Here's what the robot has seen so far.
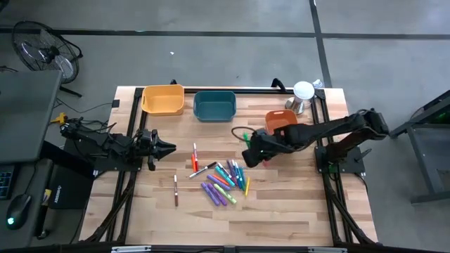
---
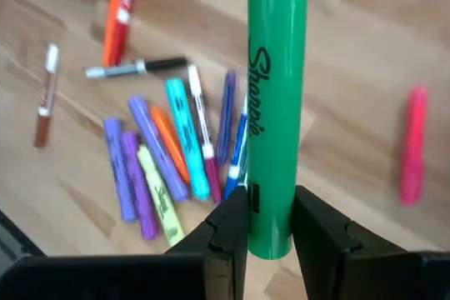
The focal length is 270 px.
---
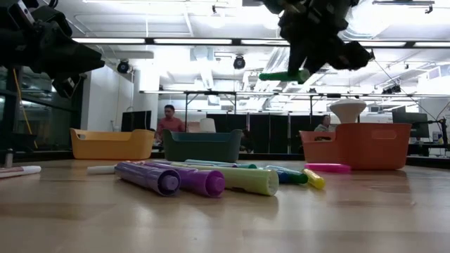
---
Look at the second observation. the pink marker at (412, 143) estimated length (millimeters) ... 94
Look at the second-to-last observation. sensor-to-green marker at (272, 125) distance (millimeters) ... 82
